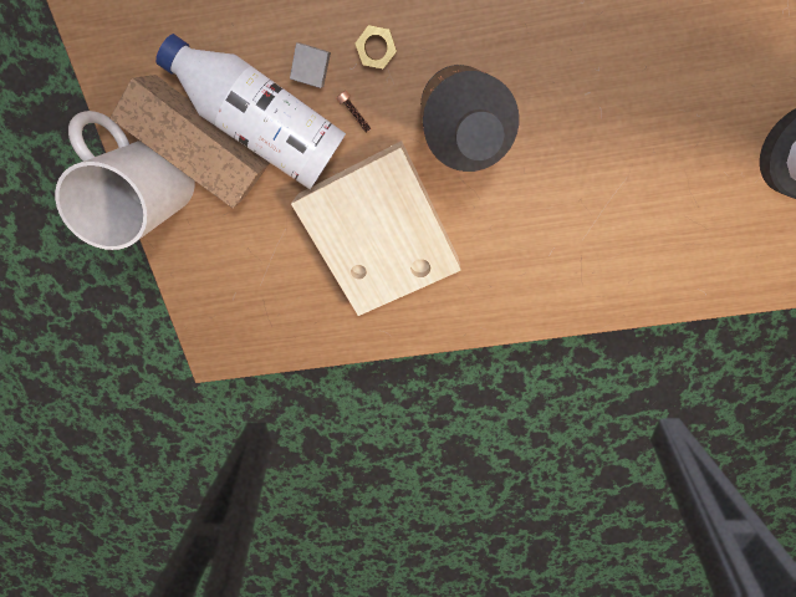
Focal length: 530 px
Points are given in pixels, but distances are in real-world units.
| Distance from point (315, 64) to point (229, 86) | 3 inches |
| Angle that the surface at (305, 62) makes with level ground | 0 deg |
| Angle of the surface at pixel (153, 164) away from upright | 0 deg |
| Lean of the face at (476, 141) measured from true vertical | 90 deg |
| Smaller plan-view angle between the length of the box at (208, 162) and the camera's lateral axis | 39 deg |
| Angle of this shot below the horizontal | 64 deg |
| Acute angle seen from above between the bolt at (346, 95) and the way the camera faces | 40 deg |
